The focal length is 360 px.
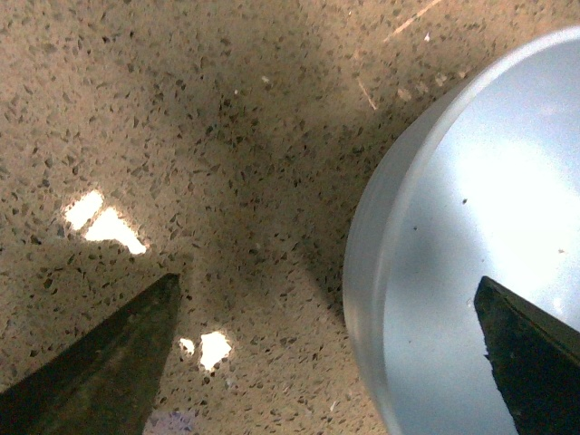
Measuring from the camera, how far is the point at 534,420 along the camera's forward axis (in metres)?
0.080

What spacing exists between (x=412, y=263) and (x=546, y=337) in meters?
0.062

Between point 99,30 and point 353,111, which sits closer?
point 99,30

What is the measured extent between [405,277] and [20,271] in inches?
4.89

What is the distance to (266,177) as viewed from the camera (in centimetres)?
11.9

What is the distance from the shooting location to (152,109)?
107 millimetres

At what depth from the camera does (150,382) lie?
3.36 inches

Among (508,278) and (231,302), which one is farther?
(508,278)

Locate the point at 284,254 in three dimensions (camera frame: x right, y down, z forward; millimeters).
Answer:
(-2, 11, 124)

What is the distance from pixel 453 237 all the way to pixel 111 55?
0.132 meters

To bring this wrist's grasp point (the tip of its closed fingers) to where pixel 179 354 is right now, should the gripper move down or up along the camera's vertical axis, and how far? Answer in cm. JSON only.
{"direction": "down", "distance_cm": 2.4}

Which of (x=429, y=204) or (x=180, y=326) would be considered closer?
(x=180, y=326)

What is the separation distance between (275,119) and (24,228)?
80 mm

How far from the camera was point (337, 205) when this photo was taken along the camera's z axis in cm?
12.8

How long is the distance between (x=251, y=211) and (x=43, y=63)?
7.0 cm

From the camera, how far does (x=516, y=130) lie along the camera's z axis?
4.94 inches

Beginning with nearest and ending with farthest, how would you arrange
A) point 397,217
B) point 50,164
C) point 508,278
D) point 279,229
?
point 397,217 < point 50,164 < point 279,229 < point 508,278

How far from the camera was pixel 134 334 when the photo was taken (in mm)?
75

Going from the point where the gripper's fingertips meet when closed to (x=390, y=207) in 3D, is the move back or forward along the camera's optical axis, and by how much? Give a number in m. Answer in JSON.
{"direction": "back", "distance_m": 0.030}

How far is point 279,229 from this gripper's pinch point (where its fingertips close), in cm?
3.0

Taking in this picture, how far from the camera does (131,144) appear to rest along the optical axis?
0.347ft

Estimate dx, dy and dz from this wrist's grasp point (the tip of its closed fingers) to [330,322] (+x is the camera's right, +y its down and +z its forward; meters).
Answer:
(0.004, 0.018, 0.030)

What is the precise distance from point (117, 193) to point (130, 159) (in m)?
0.011

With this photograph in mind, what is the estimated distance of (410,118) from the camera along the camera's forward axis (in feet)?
0.441

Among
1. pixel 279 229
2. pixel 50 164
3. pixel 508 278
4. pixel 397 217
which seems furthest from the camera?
pixel 508 278

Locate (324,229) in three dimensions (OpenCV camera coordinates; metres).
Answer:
(0.012, 0.002, 0.127)

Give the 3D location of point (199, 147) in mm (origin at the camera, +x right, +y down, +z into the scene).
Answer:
(-28, -23, 112)
